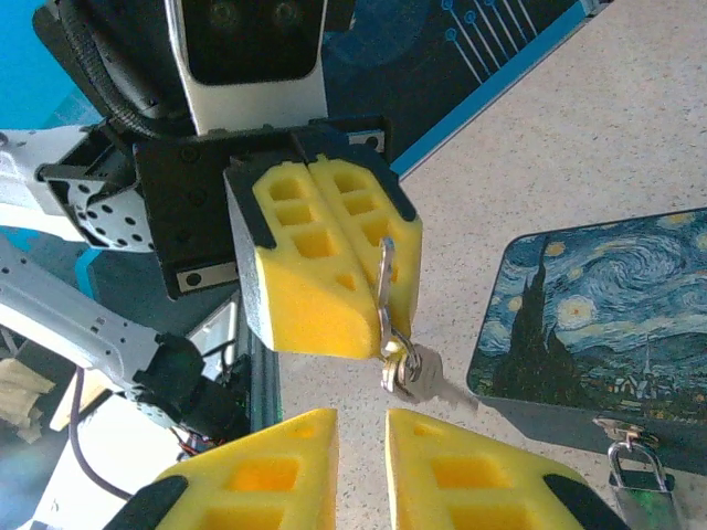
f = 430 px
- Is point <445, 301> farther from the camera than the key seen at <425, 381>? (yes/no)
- Yes
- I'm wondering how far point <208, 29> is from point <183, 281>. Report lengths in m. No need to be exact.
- 0.09 m
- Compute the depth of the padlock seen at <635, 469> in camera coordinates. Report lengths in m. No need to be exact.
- 0.25 m
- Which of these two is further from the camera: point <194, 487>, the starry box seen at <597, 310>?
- The starry box seen at <597, 310>
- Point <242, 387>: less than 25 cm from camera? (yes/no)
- No
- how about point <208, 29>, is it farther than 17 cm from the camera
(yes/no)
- No
